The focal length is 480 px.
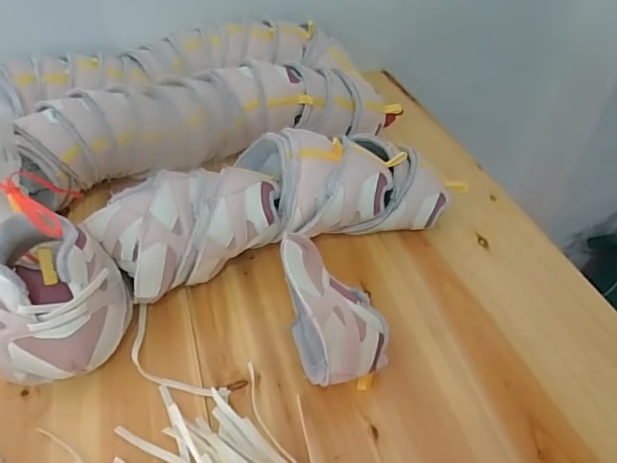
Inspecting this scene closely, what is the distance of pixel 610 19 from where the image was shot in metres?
0.845

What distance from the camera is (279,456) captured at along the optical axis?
364 mm

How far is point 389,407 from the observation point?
398mm

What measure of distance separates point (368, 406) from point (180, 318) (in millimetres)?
194

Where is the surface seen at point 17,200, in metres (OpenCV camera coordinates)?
(-0.228, -0.025, 0.378)

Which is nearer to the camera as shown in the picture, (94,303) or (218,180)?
(94,303)

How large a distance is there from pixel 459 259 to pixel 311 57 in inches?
13.17

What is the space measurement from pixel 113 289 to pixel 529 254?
1.379 ft

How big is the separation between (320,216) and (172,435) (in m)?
0.227

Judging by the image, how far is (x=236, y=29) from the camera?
2.105ft

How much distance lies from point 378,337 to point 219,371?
146 millimetres

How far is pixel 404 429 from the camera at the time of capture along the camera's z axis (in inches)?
15.20

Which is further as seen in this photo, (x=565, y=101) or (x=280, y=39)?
(x=565, y=101)

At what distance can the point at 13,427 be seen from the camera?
1.272 feet

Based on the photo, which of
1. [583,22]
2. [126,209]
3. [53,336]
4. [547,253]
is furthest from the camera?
[583,22]

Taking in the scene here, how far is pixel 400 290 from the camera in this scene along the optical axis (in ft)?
1.587

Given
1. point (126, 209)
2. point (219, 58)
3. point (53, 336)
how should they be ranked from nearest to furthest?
point (53, 336) → point (126, 209) → point (219, 58)

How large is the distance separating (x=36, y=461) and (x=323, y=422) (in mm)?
223

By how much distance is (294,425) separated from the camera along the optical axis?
38.6cm

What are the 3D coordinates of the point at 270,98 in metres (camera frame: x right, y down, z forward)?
(-0.045, -0.159, 0.577)

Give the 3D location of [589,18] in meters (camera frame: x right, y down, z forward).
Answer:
(0.514, -0.389, 0.883)

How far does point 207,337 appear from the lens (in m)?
0.448

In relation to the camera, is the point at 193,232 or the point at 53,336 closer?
the point at 53,336
